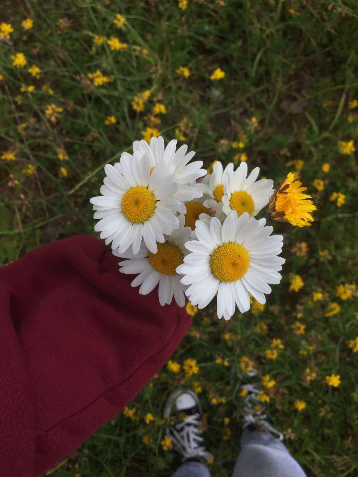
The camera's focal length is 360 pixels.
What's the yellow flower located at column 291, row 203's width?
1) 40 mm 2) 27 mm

2

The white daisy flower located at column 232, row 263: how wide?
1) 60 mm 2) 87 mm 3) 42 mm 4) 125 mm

1

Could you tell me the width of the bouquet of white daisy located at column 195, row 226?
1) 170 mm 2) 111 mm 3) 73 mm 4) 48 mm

2

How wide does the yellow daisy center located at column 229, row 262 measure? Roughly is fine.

22 mm.

